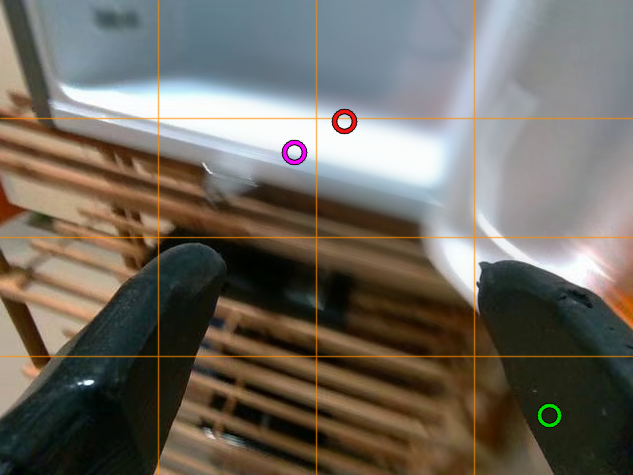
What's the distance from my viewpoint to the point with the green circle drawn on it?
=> about 76 millimeters
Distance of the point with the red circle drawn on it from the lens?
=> about 386 millimeters
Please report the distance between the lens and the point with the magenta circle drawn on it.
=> about 337 millimeters
